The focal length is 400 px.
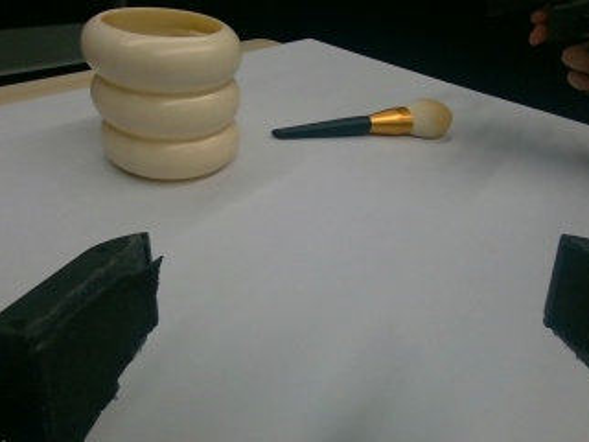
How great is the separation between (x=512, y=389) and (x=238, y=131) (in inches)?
10.08

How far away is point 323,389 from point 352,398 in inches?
0.55

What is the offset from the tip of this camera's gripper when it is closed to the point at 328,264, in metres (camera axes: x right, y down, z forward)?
(0.006, 0.019, 0.136)

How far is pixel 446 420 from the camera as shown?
0.581ft

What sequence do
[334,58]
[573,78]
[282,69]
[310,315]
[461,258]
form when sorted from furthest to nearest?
[334,58], [282,69], [573,78], [461,258], [310,315]

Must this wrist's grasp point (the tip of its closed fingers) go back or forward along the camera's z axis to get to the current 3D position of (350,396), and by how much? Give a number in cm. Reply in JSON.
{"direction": "forward", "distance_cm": 6.9}

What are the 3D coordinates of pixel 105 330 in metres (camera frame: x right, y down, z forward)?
(-0.031, 0.018, 0.067)

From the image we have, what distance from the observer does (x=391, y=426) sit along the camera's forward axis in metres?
0.17

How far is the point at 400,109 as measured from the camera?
40.4 centimetres

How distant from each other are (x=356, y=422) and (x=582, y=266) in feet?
0.42

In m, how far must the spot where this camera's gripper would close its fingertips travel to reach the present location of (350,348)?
0.11

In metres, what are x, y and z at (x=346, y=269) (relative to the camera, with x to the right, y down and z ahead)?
(0.033, 0.030, 0.247)

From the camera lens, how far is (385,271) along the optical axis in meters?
0.25

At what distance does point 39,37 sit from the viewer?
1.55 m

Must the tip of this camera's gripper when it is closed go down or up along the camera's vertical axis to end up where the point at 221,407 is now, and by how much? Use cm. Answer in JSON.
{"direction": "down", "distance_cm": 7.3}

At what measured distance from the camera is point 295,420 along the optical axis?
0.562ft

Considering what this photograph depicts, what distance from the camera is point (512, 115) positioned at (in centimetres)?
50.3

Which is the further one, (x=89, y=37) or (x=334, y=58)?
(x=334, y=58)

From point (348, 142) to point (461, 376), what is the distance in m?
0.25

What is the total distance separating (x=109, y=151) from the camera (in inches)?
11.44

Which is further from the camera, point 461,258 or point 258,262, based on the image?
point 461,258

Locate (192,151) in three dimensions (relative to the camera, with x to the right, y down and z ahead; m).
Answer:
(-0.071, -0.049, 0.285)

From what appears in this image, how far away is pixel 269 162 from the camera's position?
1.105 ft

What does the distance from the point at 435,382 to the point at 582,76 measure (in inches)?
13.40

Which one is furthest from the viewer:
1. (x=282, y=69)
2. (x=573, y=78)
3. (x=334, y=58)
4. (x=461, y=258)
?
(x=334, y=58)

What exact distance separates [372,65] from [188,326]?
51.2 cm

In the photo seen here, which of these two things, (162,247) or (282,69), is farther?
(282,69)
